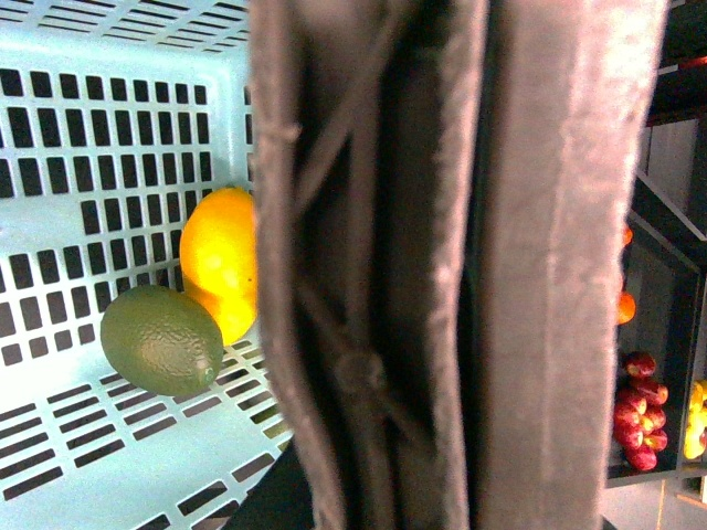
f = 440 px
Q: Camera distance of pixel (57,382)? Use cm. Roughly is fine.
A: 28
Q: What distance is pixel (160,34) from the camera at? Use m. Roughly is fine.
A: 0.23
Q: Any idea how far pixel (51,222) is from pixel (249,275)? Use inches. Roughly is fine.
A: 5
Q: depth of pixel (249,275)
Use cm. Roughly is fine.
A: 27
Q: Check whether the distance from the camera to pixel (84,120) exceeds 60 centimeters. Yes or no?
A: no
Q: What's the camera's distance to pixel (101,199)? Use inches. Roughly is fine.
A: 11
